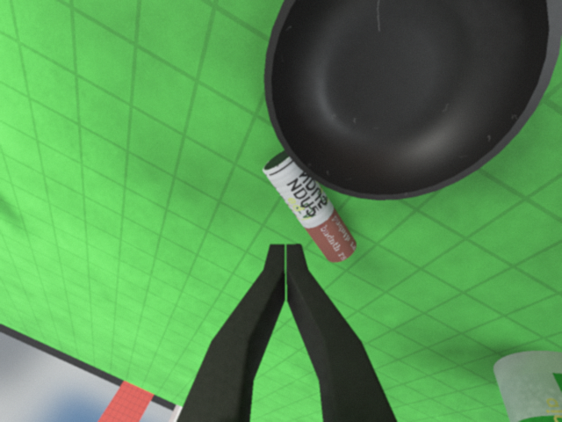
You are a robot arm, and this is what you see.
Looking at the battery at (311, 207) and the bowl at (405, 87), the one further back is the battery.
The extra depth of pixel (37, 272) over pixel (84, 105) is 6.7 inches.
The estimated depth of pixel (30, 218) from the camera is 10.3 inches.
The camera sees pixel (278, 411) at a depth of 16.7 inches.
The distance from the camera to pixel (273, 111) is 4.4 inches.
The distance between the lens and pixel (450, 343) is 8.4 inches.
